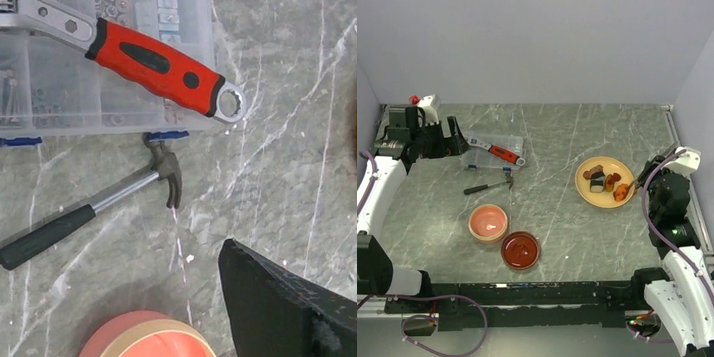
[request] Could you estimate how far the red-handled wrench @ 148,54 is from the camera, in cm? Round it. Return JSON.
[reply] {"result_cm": 31}
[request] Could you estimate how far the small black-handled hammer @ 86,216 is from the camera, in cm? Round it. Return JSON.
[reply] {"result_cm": 34}
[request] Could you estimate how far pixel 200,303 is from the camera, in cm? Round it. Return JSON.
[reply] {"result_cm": 41}
